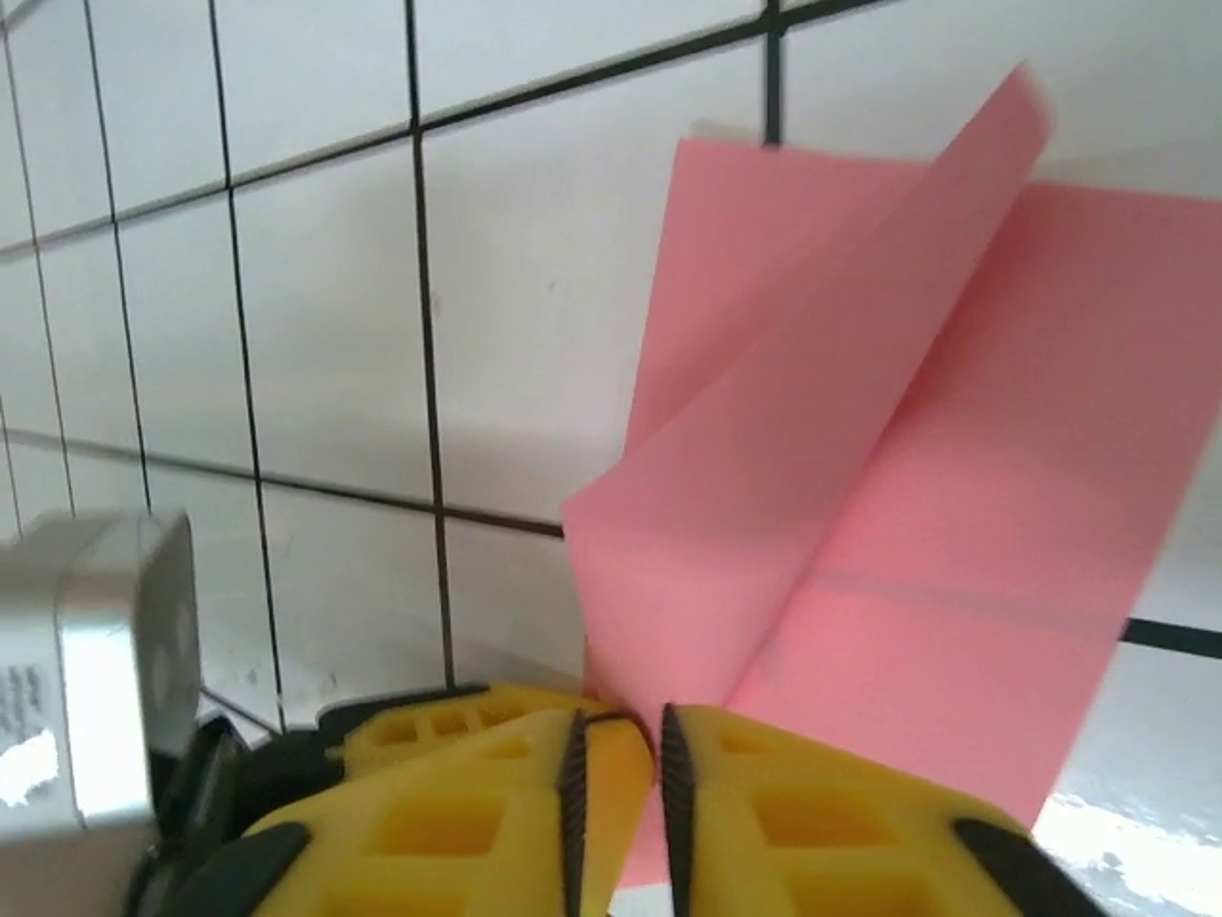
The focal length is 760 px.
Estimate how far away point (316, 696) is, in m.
0.266
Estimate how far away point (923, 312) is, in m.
0.123
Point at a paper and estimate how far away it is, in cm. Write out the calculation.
Pixel: (930, 383)
Edges: (646, 334), (1177, 506)
Size in pixels = √((1177 - 646)² + (506 - 334)²) = 558 px
Physical size ≈ 9.5 cm
Depth = focal length × physical size / size in pixels = 760 × 9.5 / 558 = 12.9 cm
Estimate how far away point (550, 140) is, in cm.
16.7
